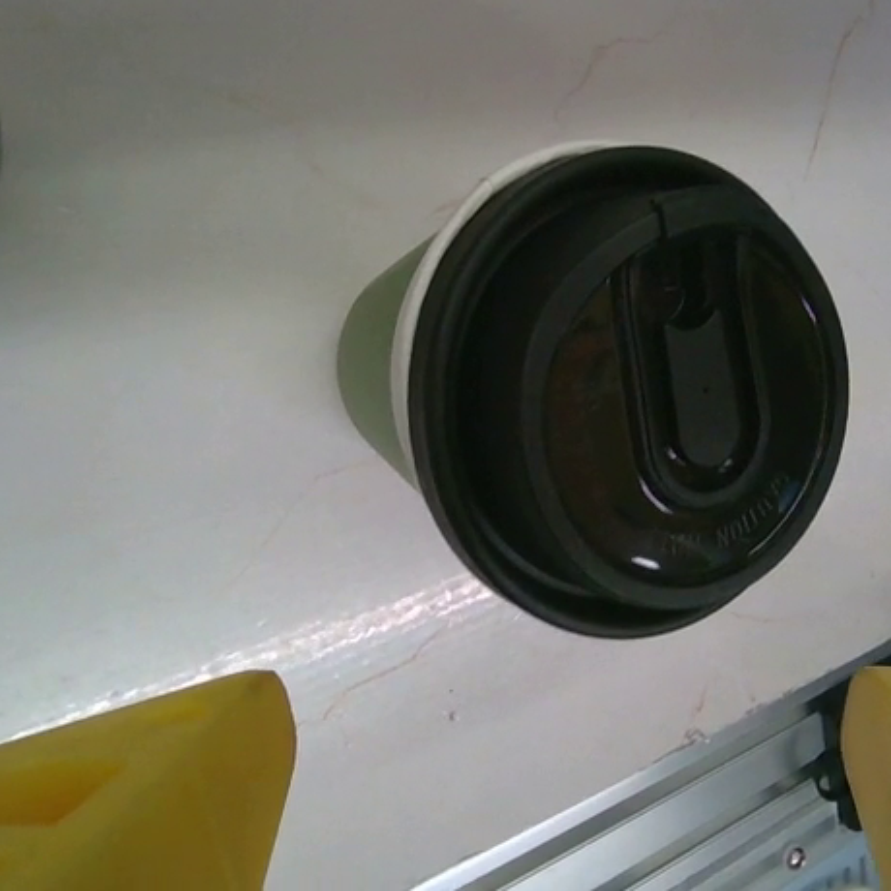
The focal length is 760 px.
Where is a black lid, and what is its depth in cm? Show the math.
Pixel: (628, 386)
Endpoints: (461, 553), (786, 228)
Span in the image = sqrt((786 - 461)**2 + (553 - 228)**2) = 460 px
Actual span ~ 7.7 cm
Distance from the camera = focal length * actual span / span in the image = 760 * 7.7 / 460 = 12.7 cm
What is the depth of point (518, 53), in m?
0.24
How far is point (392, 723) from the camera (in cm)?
24.3
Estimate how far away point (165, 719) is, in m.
0.08
